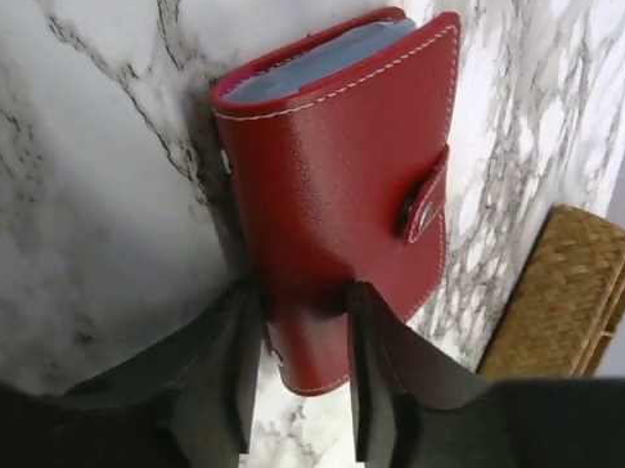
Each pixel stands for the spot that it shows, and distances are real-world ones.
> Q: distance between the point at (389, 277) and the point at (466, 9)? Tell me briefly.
10.7 centimetres
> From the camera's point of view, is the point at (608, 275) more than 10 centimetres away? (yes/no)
yes
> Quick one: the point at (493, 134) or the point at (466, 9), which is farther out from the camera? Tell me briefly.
The point at (493, 134) is the farther one.
